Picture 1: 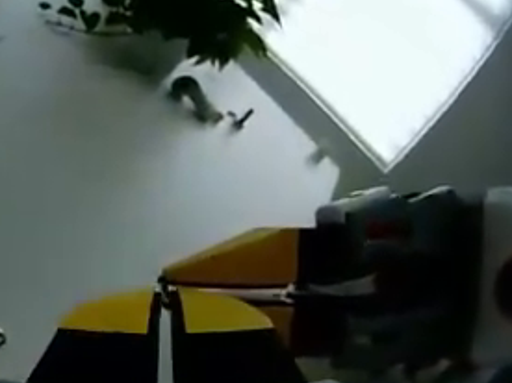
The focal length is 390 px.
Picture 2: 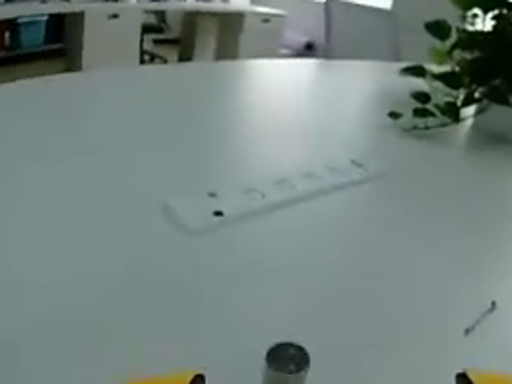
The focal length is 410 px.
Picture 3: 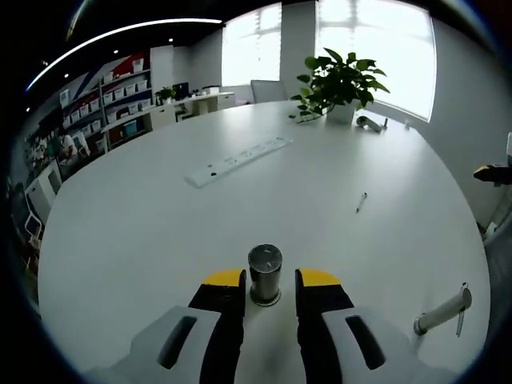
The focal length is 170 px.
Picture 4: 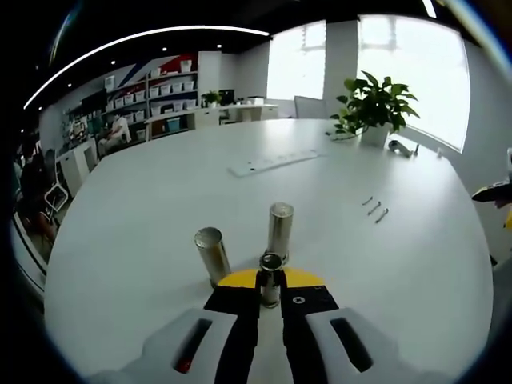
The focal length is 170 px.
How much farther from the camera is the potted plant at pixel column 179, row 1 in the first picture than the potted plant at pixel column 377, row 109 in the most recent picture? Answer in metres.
0.196 m
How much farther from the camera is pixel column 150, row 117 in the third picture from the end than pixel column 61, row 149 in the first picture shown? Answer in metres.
0.161 m
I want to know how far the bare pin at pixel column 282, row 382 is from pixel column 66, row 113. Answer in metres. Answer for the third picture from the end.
0.549 m
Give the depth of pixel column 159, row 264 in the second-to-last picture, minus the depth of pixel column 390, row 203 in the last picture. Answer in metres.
-0.116 m
